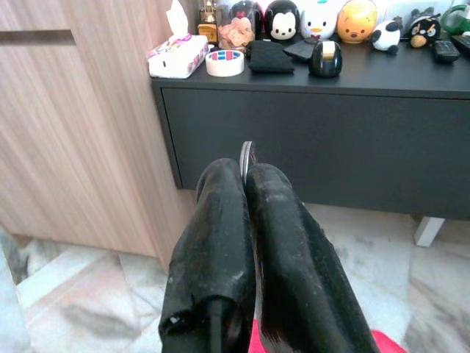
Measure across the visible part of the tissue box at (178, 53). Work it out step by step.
Physical size ≈ 8.5 cm
Opposite edges: (178, 39), (178, 78)
Size in the image = 78 − 39 = 39 px
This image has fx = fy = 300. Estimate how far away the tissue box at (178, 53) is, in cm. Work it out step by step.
Depth = focal length × physical size / size in the image = 300 × 8.5 / 39 = 65.4 cm
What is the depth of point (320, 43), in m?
0.629
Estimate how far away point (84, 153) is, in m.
0.655
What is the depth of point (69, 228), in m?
0.885
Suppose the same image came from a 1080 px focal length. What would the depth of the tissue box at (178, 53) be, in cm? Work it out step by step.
Depth = focal length × physical size / size in the image = 1080 × 8.5 / 39 = 235.4 cm
